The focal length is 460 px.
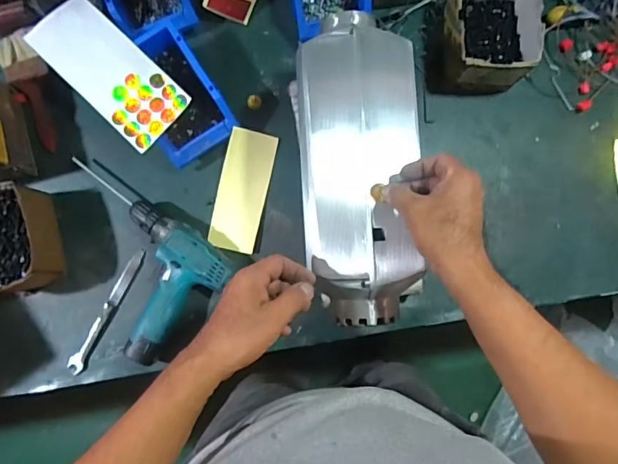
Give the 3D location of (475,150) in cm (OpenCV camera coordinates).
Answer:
(26.2, -12.8, 72.0)

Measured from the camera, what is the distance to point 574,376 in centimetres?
35.1

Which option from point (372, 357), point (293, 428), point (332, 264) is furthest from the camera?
point (372, 357)

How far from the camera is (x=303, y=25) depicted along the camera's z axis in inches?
27.57

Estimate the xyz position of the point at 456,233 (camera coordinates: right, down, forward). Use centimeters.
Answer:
(13.5, 0.2, 42.1)

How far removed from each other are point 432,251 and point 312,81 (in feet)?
0.785

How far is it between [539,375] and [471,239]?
0.125 metres

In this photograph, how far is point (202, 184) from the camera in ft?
2.395

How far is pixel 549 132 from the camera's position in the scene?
0.719 m

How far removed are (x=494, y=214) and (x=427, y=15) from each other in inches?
13.19

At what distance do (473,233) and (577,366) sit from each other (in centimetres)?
13.6

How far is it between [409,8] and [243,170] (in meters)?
0.369

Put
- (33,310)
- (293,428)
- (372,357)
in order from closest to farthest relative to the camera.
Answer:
1. (293,428)
2. (33,310)
3. (372,357)

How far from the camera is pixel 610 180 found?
0.716 m

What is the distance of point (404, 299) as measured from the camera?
2.312 feet

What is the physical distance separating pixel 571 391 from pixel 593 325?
1.194 m

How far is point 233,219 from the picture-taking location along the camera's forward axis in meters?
0.709

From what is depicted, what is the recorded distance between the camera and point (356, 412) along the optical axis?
0.368 metres

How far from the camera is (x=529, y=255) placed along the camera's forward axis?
71.0 centimetres

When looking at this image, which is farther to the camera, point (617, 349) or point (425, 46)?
point (617, 349)

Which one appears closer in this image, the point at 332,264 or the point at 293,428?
the point at 293,428

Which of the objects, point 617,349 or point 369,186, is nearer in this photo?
point 369,186

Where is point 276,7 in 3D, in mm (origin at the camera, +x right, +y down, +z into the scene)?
(-54, -368, 750)
